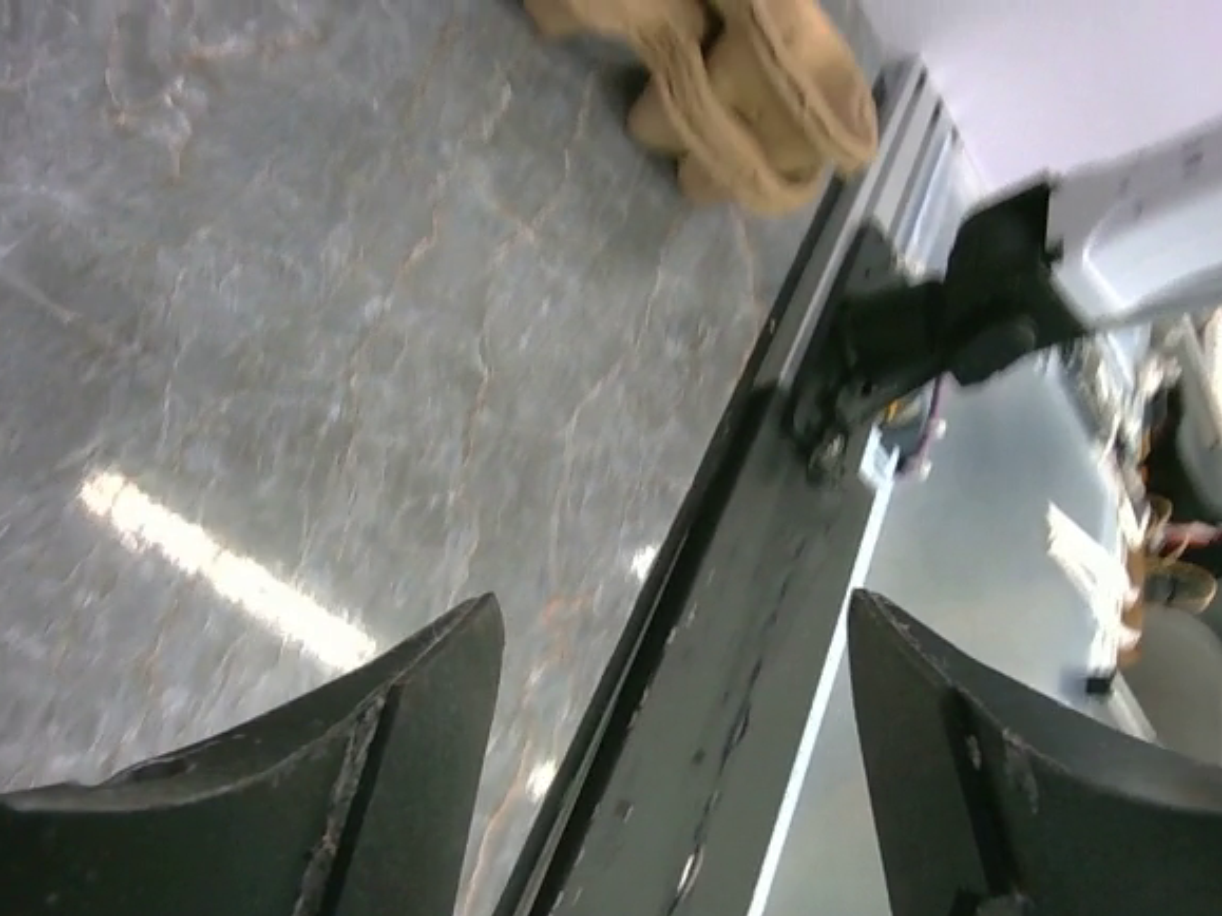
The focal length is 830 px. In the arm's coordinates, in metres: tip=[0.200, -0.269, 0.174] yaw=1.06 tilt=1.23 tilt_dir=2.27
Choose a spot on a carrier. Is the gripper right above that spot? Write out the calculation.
Carrier: at (754, 87)
Going straight down, the gripper lands at: (308, 642)
Offset right in the picture ≈ 0.140 m
Offset up in the picture ≈ 0.240 m
Picture right, in the arm's axes = (cos(yaw), sin(yaw)) = (cos(1.06), sin(1.06)) = (0.489, 0.872)
Picture up, in the arm's axes = (-sin(yaw), cos(yaw)) = (-0.872, 0.489)
Move = offset right × picture right + offset up × picture up = 0.140 × (0.489, 0.872) + 0.240 × (-0.872, 0.489) = (-0.141, 0.239) m
Goal = tip + move = (0.200, -0.269) + (-0.141, 0.239) = (0.059, -0.030) m
Length of the move = √((-0.141)² + 0.239²) = 0.277 m
Lined up (within 0.02 m)? 0.277 ≥ 0.02, so no
